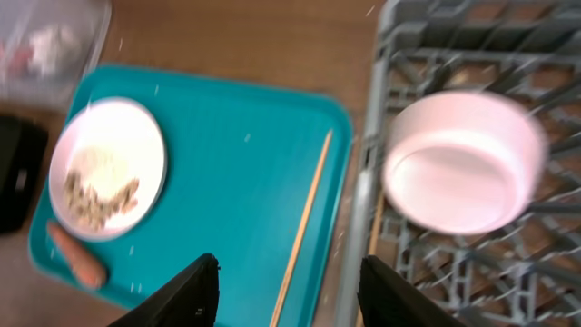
tool tip to the grey lattice dish rack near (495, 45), in tool frame
Use mm. Roughly is fine.
Answer: right by 209 millimetres, then up by 56 millimetres, then forward by 249 millimetres
Is the gripper to the left of the white bowl near (113, 126) in the image? Answer yes or no.
Answer: no
